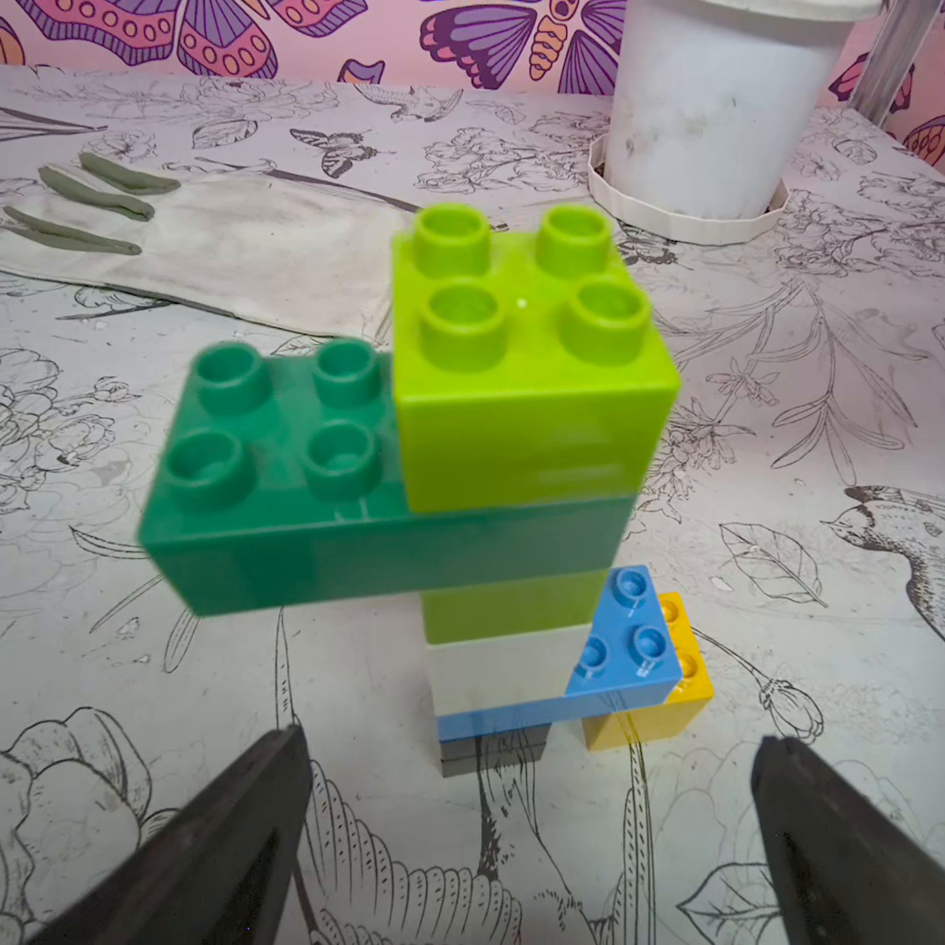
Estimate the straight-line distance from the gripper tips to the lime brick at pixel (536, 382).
approximately 70 millimetres
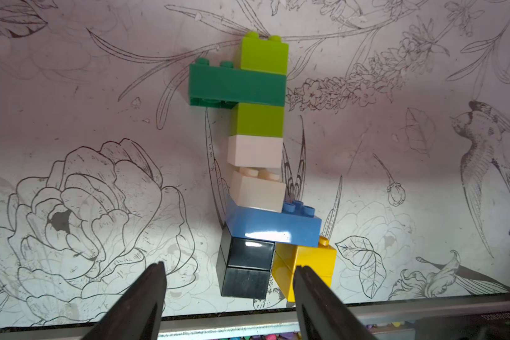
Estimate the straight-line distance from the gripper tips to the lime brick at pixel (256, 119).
approximately 87 millimetres
